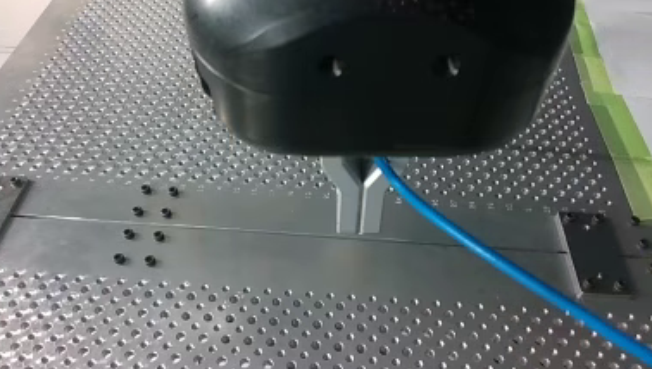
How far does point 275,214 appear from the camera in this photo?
557 mm

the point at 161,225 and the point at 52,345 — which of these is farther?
the point at 161,225

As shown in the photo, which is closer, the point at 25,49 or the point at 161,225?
the point at 161,225

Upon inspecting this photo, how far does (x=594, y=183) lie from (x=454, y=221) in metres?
0.179

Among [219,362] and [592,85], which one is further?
[592,85]

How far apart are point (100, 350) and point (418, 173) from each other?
37.2 cm

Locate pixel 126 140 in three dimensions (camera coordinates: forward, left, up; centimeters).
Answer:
(62.5, 23.7, 5.2)

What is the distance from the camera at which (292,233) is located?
0.540 m

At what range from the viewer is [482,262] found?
0.524m

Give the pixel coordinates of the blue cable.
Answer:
(487,256)

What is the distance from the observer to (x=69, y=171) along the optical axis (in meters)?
0.588

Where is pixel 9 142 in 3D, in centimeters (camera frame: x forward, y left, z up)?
(61.6, 37.2, 5.0)

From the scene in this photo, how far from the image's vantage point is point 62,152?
23.97 inches

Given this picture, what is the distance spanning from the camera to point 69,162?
598 mm

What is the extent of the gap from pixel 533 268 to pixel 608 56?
0.419 m

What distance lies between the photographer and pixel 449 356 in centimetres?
46.0

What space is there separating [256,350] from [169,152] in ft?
0.887

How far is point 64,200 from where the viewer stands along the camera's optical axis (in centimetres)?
56.0
